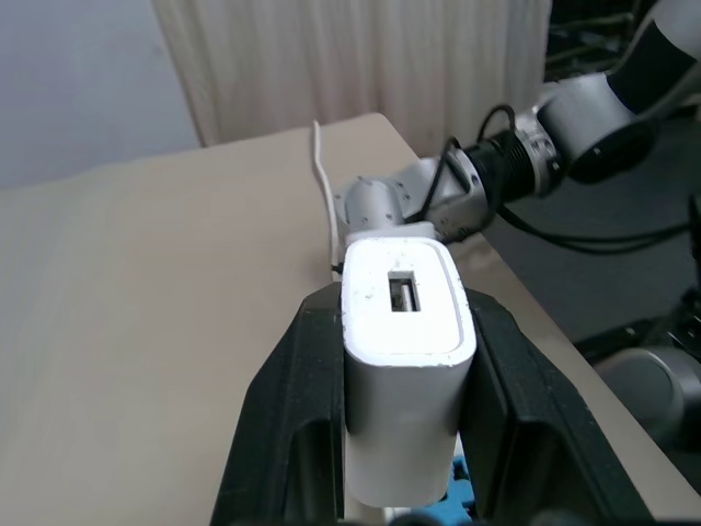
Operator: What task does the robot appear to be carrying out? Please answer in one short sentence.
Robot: The robot appears to be gripping and handling a USB power adapter.
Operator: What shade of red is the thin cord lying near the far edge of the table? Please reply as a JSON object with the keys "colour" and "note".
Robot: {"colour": "white", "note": "The thin cord near the far edge of the table is white, not red."}
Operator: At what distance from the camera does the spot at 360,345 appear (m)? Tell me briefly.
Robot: I'd say 0.071 m.
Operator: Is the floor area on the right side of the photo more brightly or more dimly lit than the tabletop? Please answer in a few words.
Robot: More dimly lit.
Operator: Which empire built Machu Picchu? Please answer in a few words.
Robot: The Inca Empire.
